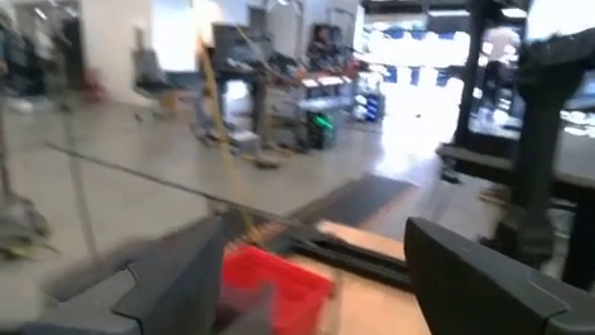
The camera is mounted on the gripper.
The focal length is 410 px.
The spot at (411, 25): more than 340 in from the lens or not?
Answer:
No
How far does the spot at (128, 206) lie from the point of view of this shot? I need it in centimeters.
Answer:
338.3 cm from the camera.
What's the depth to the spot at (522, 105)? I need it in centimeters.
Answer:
58.9 cm, roughly.
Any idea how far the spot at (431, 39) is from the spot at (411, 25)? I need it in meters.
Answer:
That's roughly 0.306 m.
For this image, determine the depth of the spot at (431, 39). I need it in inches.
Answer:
The camera is 202.0 in from the spot at (431, 39).
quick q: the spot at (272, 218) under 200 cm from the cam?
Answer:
No
